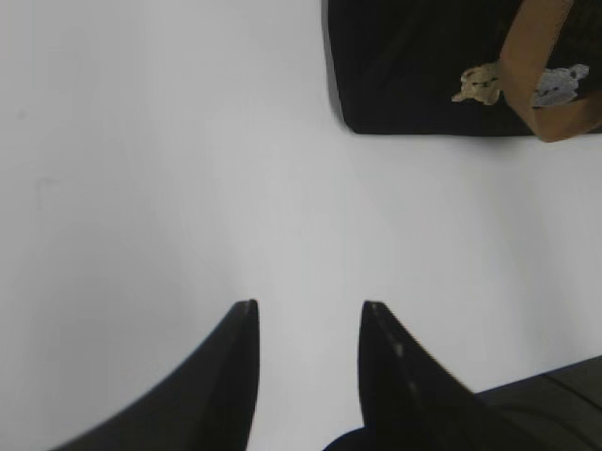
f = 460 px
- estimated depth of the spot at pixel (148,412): 0.070 meters.
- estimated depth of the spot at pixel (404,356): 0.089 meters.
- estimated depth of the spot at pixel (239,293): 0.240 meters.
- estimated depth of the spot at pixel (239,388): 0.091 meters.
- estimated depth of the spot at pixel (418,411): 0.072 meters.
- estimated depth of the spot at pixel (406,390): 0.078 meters.
